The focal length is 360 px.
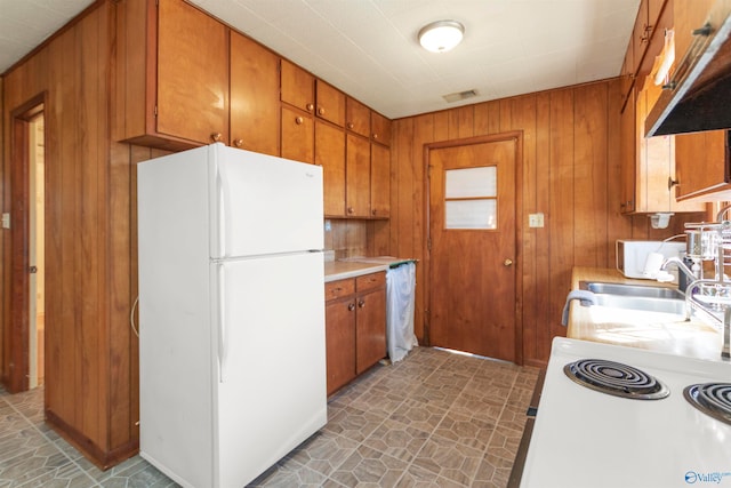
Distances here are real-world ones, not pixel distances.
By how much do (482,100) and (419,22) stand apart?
1440 mm

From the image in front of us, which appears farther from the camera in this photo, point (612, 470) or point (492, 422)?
point (492, 422)

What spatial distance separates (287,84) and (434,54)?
3.42 ft

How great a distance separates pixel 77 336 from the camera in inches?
80.5

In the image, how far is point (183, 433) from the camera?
1680 mm

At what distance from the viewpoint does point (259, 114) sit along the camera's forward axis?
7.55 ft

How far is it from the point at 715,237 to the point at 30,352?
13.8 feet

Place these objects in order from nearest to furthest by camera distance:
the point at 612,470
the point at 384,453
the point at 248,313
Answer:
the point at 612,470, the point at 248,313, the point at 384,453

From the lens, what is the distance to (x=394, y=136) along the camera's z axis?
3.90m

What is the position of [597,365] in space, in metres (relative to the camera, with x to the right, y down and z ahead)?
(0.67, 0.35, 1.04)

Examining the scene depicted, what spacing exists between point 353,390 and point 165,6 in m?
2.65

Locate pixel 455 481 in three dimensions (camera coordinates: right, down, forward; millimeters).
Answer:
(442, 1172, 1770)

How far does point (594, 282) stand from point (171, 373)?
246cm

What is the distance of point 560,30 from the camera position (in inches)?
85.5

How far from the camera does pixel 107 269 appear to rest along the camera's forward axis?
1837 mm

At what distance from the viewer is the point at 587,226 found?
2957mm

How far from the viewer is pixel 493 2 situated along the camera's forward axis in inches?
75.3

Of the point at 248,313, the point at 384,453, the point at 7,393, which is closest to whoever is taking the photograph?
the point at 248,313

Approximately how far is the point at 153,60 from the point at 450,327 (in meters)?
3.14

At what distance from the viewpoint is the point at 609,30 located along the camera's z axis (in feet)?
7.04

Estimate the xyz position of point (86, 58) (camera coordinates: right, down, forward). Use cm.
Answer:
(-153, -101, 197)

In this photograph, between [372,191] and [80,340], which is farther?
[372,191]

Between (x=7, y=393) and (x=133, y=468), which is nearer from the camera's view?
(x=133, y=468)
